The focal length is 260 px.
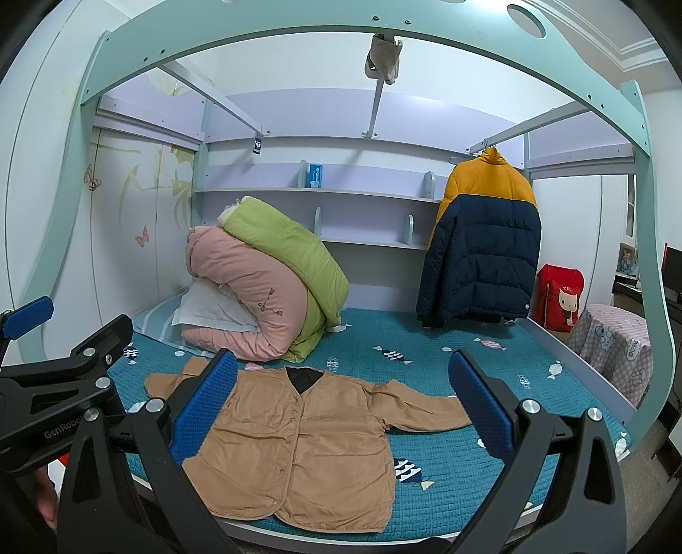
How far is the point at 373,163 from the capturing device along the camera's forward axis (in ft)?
4.11

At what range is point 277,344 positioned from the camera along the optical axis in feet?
2.73

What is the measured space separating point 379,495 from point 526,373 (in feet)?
2.55

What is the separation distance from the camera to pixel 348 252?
136.2 cm

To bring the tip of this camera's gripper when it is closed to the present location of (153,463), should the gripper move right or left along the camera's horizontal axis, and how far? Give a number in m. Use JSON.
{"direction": "left", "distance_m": 0.051}

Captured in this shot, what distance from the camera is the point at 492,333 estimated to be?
1138 millimetres

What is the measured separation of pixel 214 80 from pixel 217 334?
1.46 metres

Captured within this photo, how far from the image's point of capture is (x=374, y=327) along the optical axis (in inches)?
47.81

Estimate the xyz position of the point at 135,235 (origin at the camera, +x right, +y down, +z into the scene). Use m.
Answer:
(-0.876, -0.184, 0.862)

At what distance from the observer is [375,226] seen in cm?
128.9

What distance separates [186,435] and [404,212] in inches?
51.17

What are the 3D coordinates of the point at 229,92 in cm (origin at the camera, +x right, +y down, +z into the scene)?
(-64.6, -108.0, 113.9)

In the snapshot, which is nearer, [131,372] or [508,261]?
[131,372]

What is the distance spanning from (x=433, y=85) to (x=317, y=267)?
45.73 inches

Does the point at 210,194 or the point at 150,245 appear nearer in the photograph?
the point at 150,245

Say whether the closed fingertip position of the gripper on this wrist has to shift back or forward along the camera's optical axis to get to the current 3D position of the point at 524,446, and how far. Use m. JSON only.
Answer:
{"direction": "back", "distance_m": 0.079}

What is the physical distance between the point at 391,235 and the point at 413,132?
559mm

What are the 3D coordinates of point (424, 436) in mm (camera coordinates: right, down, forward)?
(216, 408, 565)

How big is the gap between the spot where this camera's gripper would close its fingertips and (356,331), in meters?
1.06

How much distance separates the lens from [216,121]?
3.849 feet

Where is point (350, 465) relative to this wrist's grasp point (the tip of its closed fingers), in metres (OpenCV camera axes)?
(0.020, 0.365, 0.329)

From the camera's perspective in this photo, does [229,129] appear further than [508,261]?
Yes

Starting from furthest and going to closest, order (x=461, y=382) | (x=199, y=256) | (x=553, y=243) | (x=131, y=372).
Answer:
1. (x=553, y=243)
2. (x=199, y=256)
3. (x=131, y=372)
4. (x=461, y=382)

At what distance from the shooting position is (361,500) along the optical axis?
14.59 inches

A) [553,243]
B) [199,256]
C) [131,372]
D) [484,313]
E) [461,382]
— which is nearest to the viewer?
[461,382]

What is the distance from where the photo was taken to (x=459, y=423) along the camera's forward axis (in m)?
0.59

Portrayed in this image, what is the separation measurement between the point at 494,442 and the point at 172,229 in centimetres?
142.9
